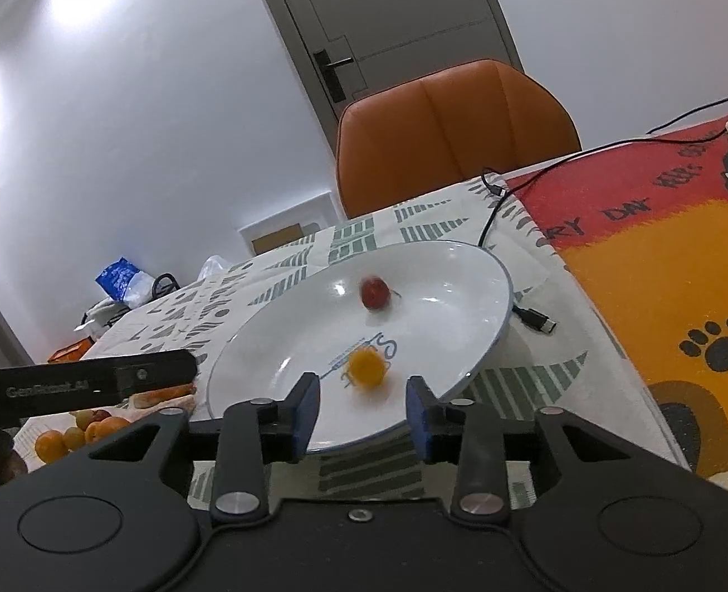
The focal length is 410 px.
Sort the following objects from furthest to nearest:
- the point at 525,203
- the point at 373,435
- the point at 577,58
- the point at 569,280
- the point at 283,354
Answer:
the point at 577,58 → the point at 525,203 → the point at 283,354 → the point at 569,280 → the point at 373,435

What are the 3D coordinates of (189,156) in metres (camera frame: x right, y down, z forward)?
(-0.784, -0.623, 1.681)

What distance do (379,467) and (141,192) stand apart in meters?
1.99

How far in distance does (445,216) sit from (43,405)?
413 mm

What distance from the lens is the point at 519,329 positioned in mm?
245

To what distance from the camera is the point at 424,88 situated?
30.19 inches

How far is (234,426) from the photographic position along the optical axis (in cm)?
8.2

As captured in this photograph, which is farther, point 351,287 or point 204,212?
point 204,212

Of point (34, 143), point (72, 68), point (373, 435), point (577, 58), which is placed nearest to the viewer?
point (373, 435)

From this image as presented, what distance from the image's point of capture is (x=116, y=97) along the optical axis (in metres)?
1.54

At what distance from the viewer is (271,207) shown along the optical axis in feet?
5.86

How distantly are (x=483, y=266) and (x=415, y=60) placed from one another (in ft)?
4.99

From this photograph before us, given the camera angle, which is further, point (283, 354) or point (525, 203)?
point (525, 203)

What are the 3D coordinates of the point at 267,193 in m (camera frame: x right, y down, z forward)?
(-0.426, -0.450, 1.758)

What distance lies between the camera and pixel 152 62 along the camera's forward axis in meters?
1.47

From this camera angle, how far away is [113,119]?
158.5 cm

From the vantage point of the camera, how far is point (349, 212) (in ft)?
2.37

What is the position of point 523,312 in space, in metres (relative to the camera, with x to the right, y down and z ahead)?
(0.101, 0.011, 0.249)

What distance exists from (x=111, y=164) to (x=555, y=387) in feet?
6.96

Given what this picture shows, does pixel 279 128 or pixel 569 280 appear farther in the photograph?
pixel 279 128

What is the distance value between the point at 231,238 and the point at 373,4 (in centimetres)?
121.4

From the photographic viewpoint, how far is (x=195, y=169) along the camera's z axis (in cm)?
171.0

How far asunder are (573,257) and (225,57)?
5.565 feet
